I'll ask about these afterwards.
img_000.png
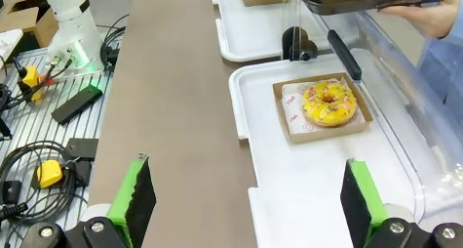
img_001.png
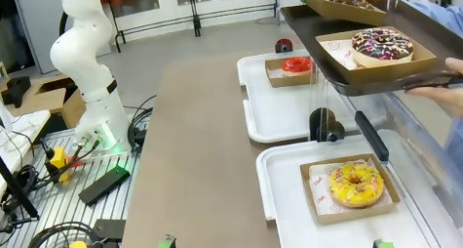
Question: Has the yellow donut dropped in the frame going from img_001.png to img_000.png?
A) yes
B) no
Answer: B

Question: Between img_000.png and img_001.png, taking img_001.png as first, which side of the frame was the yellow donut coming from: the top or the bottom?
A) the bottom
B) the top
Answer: A

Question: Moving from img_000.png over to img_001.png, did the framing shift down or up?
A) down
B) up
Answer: B

